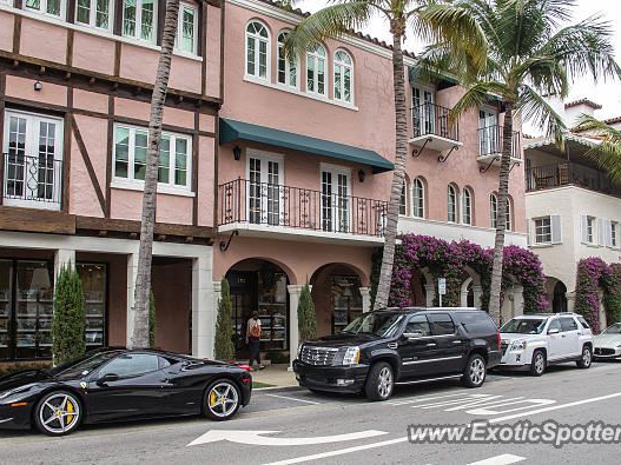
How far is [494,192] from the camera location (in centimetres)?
2591

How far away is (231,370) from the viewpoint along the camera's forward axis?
10996 mm

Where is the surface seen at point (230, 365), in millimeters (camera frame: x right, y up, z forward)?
(-1393, -2315, 11137)

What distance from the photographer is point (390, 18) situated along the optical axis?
1706 cm

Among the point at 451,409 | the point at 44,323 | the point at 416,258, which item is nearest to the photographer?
the point at 451,409

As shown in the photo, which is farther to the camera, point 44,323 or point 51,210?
point 44,323

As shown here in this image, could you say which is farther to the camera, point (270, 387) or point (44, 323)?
point (44, 323)

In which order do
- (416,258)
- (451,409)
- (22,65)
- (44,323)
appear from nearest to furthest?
(451,409) < (22,65) < (44,323) < (416,258)

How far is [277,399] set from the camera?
517 inches

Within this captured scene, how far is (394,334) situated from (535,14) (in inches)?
449

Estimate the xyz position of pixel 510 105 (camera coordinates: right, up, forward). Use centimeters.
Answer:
(623, 396, 1984)

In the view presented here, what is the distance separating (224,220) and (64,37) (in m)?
5.78

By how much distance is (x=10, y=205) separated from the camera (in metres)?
13.6

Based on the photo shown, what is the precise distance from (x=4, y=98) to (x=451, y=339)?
1105cm

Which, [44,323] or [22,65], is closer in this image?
[22,65]

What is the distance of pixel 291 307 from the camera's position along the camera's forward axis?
18536 mm

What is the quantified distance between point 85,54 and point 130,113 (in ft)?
5.41

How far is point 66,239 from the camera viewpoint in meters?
14.3

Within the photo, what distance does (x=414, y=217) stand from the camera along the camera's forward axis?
22.2m

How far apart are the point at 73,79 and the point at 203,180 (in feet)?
12.9

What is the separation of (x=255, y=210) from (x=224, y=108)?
2.92 m

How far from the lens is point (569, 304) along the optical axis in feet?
95.3

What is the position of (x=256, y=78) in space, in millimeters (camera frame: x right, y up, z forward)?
(-1540, 4387, 18201)
